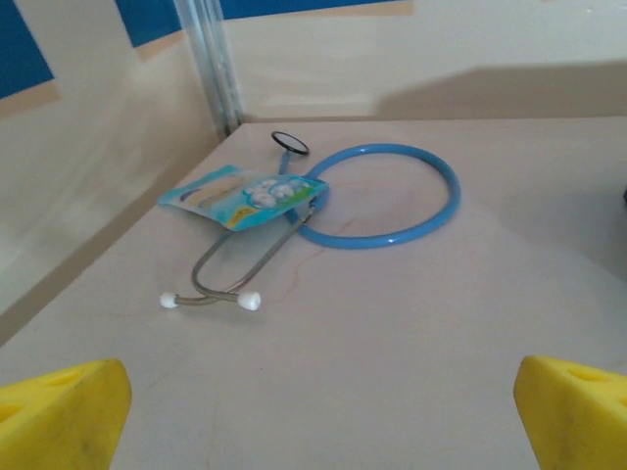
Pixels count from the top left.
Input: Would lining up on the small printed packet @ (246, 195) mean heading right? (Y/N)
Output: N
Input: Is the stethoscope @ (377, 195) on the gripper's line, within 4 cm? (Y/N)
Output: N
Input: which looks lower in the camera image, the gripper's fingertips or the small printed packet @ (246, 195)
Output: the gripper's fingertips
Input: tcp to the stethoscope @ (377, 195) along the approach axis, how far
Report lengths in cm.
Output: 26.1 cm
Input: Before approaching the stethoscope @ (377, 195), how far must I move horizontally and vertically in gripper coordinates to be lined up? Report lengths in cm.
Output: 5.4 cm right, then 4.7 cm down
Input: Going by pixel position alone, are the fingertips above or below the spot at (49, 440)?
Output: above
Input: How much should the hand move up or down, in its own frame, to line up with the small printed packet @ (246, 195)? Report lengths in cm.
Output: 3.7 cm down
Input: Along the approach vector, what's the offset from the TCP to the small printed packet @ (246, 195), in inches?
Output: 9.1 in
